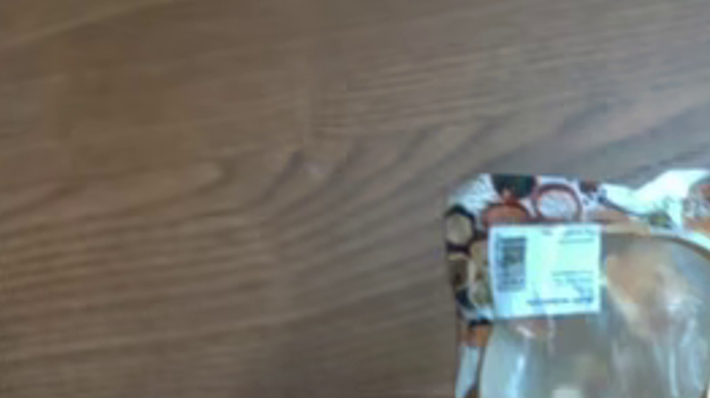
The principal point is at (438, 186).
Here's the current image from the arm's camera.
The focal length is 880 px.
[request] Identify the white label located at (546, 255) and give its position relative to the camera as x, y, z in millimetres, using the axes x forward, y left, z up.
[reply] (372, -46, -29)
